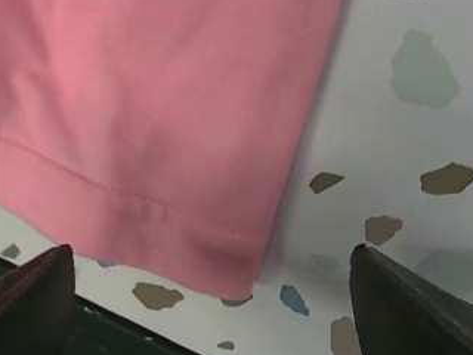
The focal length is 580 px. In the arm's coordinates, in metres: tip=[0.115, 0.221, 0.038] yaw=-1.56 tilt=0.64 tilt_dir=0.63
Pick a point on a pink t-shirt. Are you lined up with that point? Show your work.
Pink t-shirt: pixel (92, 8)
Spot straight below the gripper: (244, 225)
Error right in the picture ≈ -0.050 m
Error up in the picture ≈ 0.059 m
Picture right, in the arm's axes = (cos(yaw), sin(yaw)) = (cos(-1.56), sin(-1.56)) = (0.011, -1.000)
Picture up, in the arm's axes = (-sin(yaw), cos(yaw)) = (1.000, 0.011)
Move = error right * picture right + error up * picture up = -0.050 * (0.011, -1.000) + 0.059 * (1.000, 0.011) = (0.058, 0.051) m
Target = tip + move = (0.115, 0.221) + (0.058, 0.051) = (0.173, 0.272) m
Distance to move = sqrt(0.058^2 + 0.051^2) = 0.077 m
Lined up (within 0.02 m)? 0.077 >= 0.02, so no
